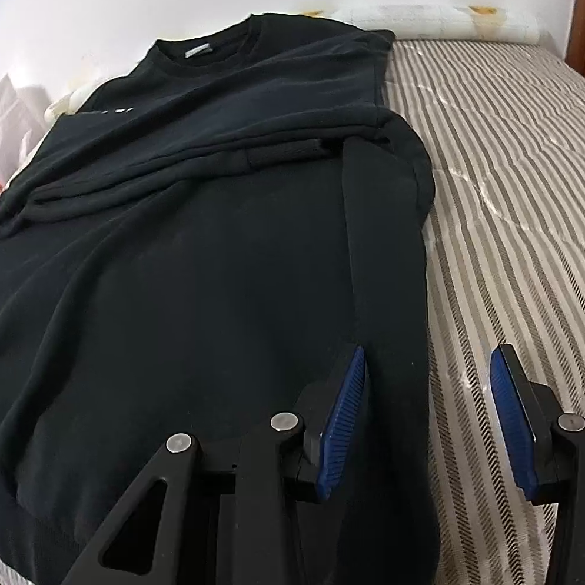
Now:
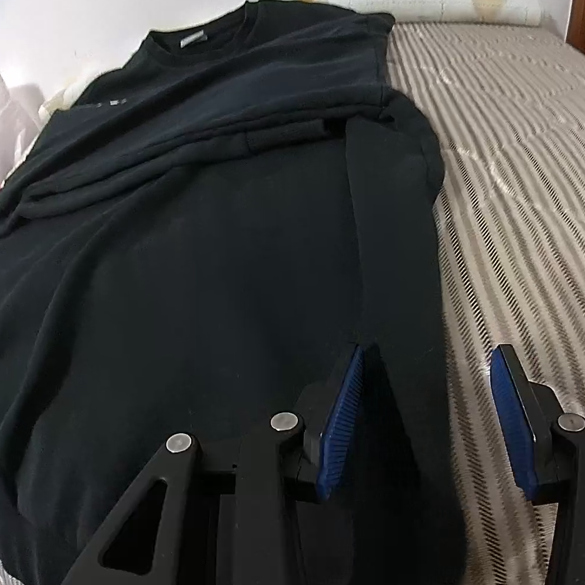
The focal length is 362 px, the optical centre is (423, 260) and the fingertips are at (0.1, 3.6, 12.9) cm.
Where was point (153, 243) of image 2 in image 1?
[158, 254]
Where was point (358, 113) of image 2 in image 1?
[355, 133]
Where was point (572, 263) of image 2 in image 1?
[555, 283]
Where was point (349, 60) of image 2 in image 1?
[349, 79]
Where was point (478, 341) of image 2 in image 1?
[460, 356]
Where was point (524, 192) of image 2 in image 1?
[512, 213]
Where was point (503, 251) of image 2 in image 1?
[488, 271]
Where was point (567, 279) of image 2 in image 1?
[550, 299]
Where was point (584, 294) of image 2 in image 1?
[566, 314]
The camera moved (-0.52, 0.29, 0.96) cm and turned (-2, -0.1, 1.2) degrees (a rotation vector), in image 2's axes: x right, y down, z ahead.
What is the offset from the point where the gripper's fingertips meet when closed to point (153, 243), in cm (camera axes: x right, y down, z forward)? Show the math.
In image 1: (158, 254)
Lens distortion: too large to triangulate
Depth ≈ 15.2 cm
Right of the camera ≈ -14.3 cm
Down from the camera ≈ -0.9 cm
From the fingertips = (right, down, depth) − fingertips = (-14.3, -0.9, 15.2) − (0.1, 3.6, 12.9) = (-14.4, -4.5, 2.3) cm
Would closing now pinch that exact spot? no
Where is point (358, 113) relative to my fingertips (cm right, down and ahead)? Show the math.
In image 1: (355, 133)
Lens distortion: small
With the camera's turn undone = (355, 133) rotated by (2, 0.1, -1.2) degrees = (352, 120)
Parallax in y = 120 − 113 = 7 px, too small to triangulate
Depth ≈ 21.2 cm
Right of the camera ≈ -4.1 cm
Down from the camera ≈ -9.3 cm
From the fingertips = (right, down, depth) − fingertips = (-4.1, -9.3, 21.2) − (0.1, 3.6, 12.9) = (-4.2, -12.9, 8.3) cm
Would closing now pinch that exact spot? no
